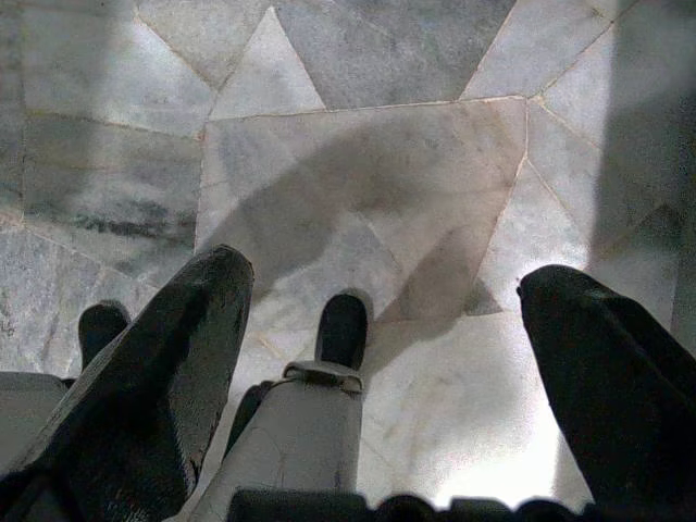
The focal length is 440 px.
pixel 393,230 to pixel 622,63 straight line (inches) ... 16.1
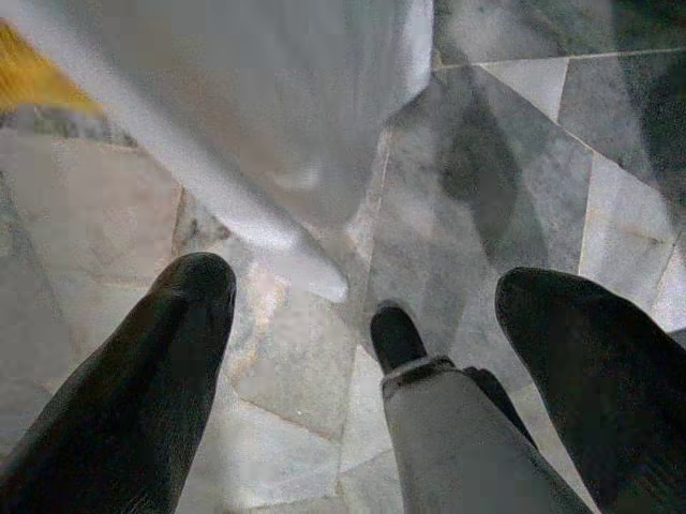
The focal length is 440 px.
pixel 172,489 to pixel 478,81 straight line (inches) ... 26.7
